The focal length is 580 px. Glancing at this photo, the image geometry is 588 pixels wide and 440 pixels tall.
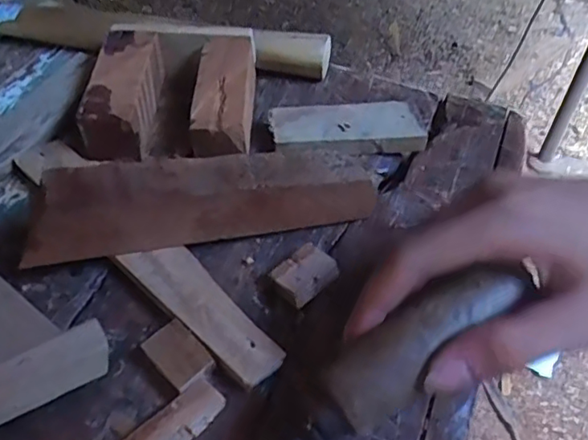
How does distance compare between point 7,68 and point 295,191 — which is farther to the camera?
point 7,68

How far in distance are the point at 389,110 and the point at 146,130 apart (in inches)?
6.61

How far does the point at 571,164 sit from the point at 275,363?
1.836 m

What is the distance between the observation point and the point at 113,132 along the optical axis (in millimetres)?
360

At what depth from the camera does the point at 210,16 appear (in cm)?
278.6

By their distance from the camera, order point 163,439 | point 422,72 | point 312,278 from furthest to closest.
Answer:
point 422,72, point 312,278, point 163,439

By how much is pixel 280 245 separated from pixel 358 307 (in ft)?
0.321

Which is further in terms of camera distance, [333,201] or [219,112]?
[219,112]

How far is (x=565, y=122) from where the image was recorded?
2210mm

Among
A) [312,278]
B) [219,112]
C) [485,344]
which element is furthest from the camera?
[219,112]

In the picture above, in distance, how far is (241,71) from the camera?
0.391 m

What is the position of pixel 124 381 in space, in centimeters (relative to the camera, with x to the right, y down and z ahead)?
(-8.2, 7.9, 27.9)

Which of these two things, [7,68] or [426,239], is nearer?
[426,239]

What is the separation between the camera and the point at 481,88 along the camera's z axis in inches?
91.13

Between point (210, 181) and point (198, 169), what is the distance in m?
0.014

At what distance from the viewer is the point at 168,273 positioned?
12.17 inches

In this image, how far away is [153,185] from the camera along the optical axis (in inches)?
11.92

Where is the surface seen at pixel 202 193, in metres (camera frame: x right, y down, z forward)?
(-0.048, -0.014, 0.302)

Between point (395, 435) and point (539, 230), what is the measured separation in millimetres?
113

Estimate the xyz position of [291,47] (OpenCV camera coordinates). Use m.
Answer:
(-0.002, -0.132, 0.442)

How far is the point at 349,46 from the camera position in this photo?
2.424m

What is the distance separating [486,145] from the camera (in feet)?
1.297
